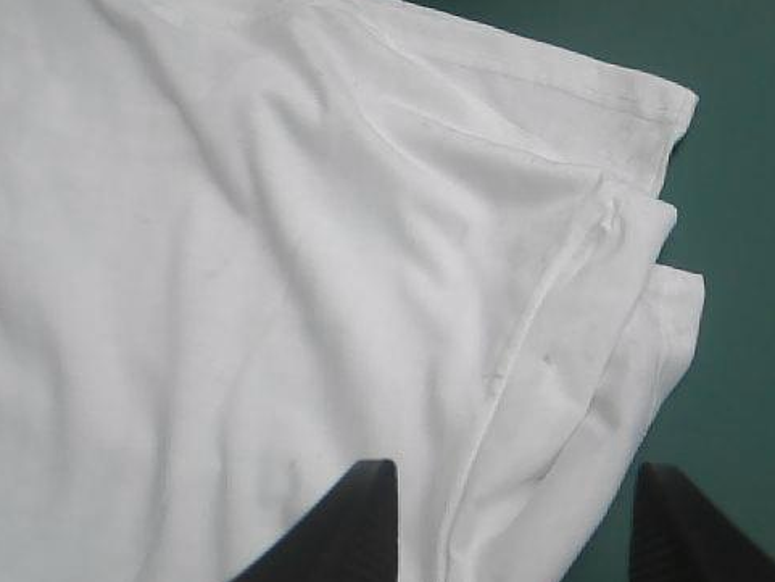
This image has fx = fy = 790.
Prompt: What is the remaining forward travel for the fingers to reach the fabric at (319, 226)? I need it in cm. Roughly is fine. Spell it out.
Response: Twenty-five centimetres

Prompt: How much left-right adjustment before the fingers are lined up with the fabric at (319, 226)? I need it in cm. Roughly is fine. Spell it out.
Response: Left nine centimetres

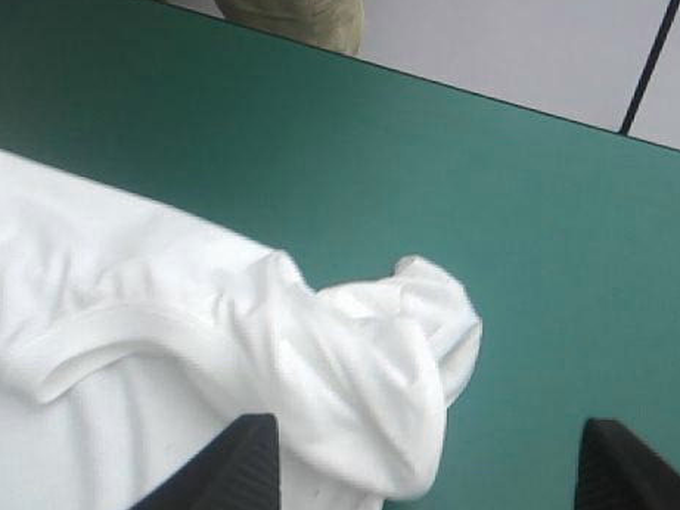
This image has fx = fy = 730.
Prompt: What is the remaining forward travel for the fingers to reach the fabric at (120, 325)? I need it in cm. Roughly is fine. Spell it out.
Response: Twenty-four centimetres

Prompt: How much left-right adjustment before the fingers are lined up with the fabric at (120, 325)? I need it in cm. Roughly is fine. Spell it out.
Response: Left sixteen centimetres

